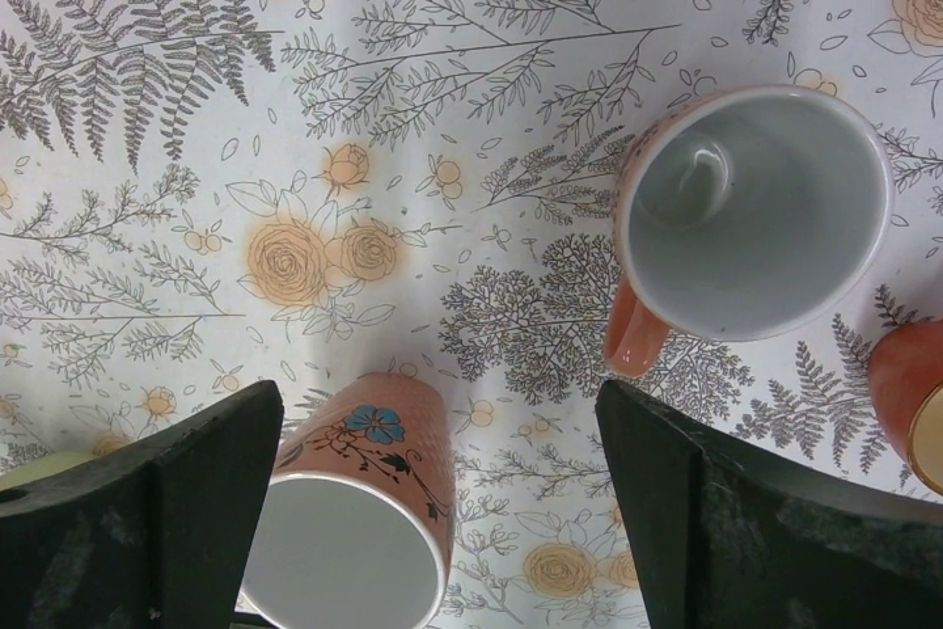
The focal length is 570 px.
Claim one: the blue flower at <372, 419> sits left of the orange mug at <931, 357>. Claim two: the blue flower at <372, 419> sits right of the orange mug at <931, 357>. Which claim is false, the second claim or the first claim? The second claim.
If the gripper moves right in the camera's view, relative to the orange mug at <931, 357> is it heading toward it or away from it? Toward it.
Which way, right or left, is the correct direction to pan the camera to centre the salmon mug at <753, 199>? Right.
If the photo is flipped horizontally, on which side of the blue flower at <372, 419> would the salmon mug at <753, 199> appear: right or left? Left.
